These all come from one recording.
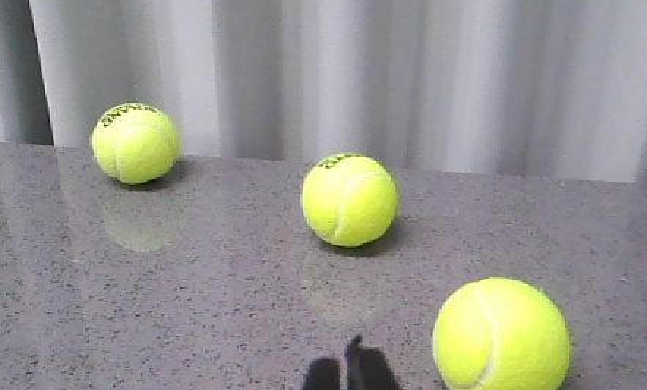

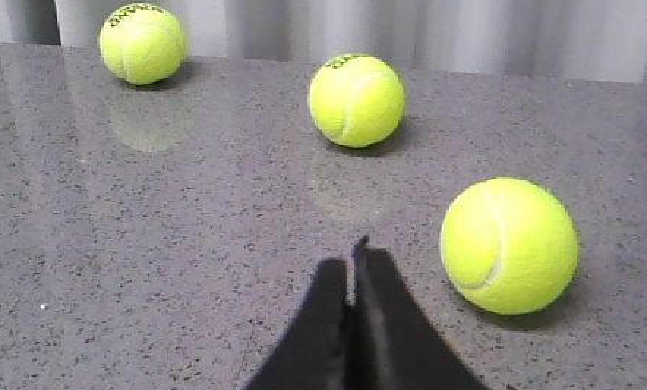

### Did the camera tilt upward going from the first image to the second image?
no

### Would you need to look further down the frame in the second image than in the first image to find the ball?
no

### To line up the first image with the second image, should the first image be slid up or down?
up

